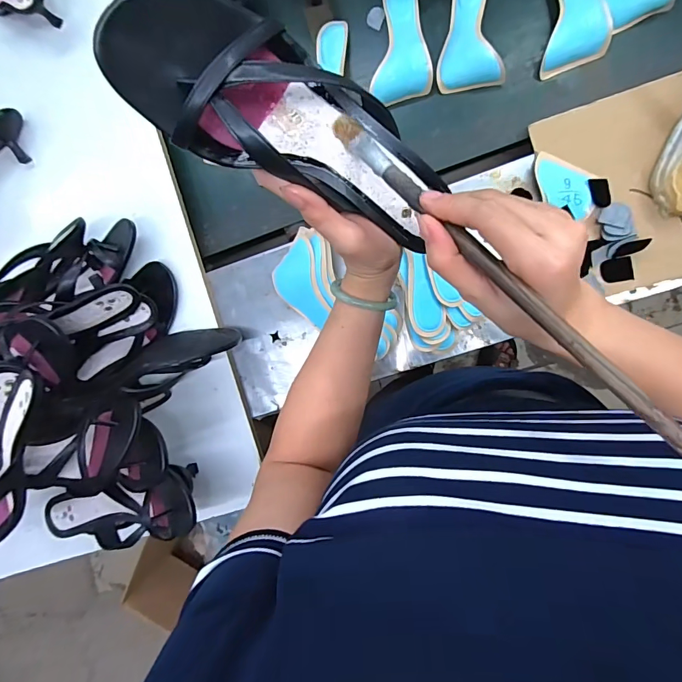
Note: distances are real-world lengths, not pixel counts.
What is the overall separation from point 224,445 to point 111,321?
23.2 cm

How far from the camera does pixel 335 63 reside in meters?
0.580

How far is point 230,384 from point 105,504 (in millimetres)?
224

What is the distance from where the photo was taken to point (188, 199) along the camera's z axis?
644 millimetres

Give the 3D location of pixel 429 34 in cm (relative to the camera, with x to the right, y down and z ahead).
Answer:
(12.9, -44.8, 56.6)

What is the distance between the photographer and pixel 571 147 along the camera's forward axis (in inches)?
20.33

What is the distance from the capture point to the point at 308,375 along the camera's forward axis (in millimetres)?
368

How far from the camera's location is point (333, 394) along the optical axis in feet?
1.196

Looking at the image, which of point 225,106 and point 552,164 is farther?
point 552,164

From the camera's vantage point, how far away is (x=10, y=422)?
1.568 feet

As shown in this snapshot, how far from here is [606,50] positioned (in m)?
0.510

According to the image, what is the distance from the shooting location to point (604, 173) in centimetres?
51.3

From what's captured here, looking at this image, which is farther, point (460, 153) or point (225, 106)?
point (460, 153)

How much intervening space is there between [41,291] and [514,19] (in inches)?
30.40

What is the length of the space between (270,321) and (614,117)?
0.538 m

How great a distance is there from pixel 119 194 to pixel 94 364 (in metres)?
0.357

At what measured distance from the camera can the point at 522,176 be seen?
53.2cm

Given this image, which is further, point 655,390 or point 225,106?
point 655,390

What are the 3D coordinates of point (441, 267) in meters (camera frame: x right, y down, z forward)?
(0.058, -0.043, 0.232)

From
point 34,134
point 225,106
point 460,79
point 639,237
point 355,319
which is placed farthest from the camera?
point 34,134

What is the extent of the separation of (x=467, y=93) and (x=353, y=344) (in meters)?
0.454

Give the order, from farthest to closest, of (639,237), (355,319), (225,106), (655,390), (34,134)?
(34,134)
(639,237)
(355,319)
(655,390)
(225,106)

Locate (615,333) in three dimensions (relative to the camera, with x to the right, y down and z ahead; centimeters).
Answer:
(17.8, -0.6, 25.9)
